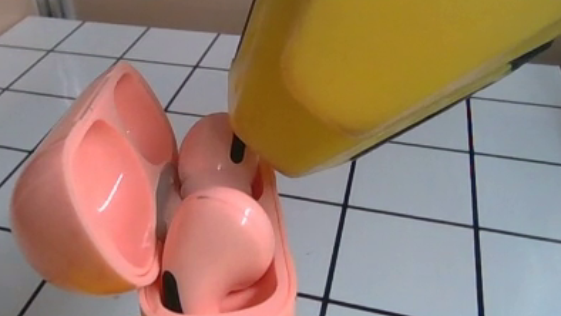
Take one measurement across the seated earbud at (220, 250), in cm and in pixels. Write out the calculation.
Actual size ≈ 1.4 cm
Edge pixels: (164, 250), (274, 250)
Size in pixels = 274 − 164 = 110 px
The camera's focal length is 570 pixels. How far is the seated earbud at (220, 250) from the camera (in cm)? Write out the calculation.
Depth = focal length × actual size / size in pixels = 570 × 1.4 / 110 = 7.3 cm
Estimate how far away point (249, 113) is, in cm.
9.4
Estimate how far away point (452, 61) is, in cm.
7.1
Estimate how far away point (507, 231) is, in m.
0.429
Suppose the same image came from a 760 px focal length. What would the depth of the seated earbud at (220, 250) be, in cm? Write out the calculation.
Depth = focal length × actual size / size in pixels = 760 × 1.4 / 110 = 9.7 cm
